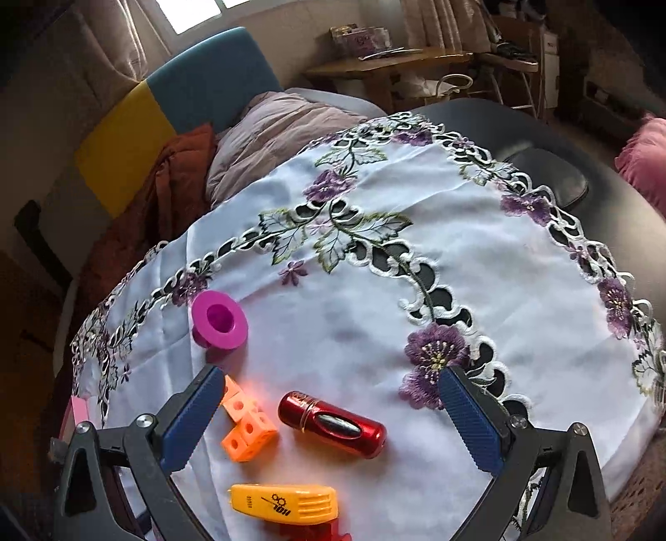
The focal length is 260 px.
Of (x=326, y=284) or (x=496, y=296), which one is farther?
(x=326, y=284)

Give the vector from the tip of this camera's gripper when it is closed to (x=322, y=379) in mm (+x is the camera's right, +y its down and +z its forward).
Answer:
(-7, 27, 48)

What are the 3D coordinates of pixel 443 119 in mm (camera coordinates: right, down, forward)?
(174, -267, 304)

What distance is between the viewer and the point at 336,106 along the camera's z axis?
1.490 feet

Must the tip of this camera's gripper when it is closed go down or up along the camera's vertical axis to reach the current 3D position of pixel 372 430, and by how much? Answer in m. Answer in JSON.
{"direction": "down", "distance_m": 0.042}

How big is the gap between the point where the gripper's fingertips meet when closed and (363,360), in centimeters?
5.1

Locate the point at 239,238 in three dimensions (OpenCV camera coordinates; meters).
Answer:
(-0.110, -0.063, 0.289)

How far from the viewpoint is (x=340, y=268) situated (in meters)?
0.221

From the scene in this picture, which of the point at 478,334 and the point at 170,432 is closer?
the point at 170,432

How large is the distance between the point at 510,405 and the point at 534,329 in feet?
0.192

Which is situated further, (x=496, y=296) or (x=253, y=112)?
(x=253, y=112)

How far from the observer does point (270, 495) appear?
114 mm

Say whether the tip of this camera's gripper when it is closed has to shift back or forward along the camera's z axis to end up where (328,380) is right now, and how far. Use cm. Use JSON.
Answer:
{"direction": "forward", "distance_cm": 4.5}

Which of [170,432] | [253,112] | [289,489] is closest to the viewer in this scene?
[170,432]

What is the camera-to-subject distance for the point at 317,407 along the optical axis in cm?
14.6

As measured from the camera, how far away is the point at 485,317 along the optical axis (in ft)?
0.519

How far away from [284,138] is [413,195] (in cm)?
30.5

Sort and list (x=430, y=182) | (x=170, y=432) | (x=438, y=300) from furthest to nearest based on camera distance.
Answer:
(x=430, y=182) → (x=438, y=300) → (x=170, y=432)

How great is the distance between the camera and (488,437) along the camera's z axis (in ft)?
0.199

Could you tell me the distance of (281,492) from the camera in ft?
0.376

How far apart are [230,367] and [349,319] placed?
0.368 feet

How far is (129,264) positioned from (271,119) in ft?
1.522

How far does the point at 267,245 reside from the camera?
263 millimetres

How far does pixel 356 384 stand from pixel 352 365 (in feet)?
0.048

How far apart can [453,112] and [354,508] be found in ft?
1.689

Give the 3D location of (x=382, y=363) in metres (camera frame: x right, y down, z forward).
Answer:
(0.035, 0.049, 0.168)

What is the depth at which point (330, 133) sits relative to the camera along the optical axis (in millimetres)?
391
